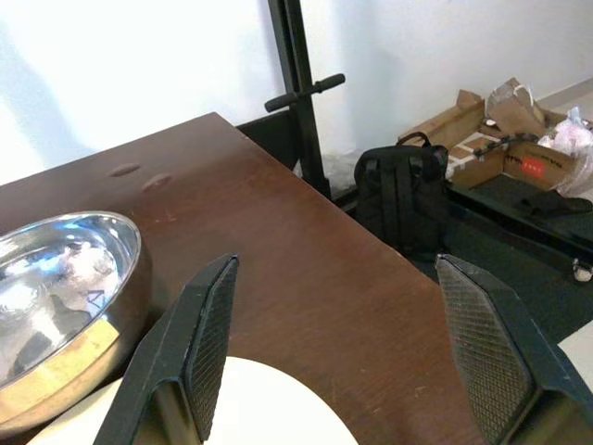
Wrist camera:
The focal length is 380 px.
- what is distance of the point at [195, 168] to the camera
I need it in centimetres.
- 52.1 centimetres
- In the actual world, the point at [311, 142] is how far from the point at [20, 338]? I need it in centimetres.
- 89.3 centimetres
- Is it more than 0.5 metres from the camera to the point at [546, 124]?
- yep
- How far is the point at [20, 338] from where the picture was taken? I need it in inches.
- 10.5 inches
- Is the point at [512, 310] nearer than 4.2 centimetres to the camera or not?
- nope
